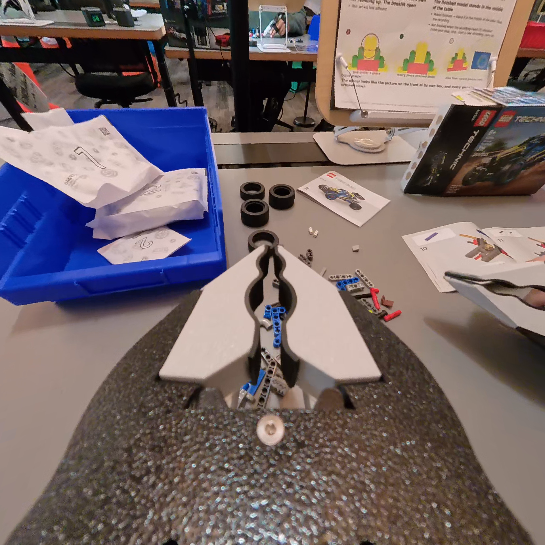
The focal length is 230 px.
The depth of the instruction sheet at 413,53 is 37 cm.
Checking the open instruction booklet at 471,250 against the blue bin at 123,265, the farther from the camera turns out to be the open instruction booklet.
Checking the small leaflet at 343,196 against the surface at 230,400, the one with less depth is the surface at 230,400.
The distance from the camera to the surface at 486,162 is 37 cm.
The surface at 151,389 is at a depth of 6 cm.
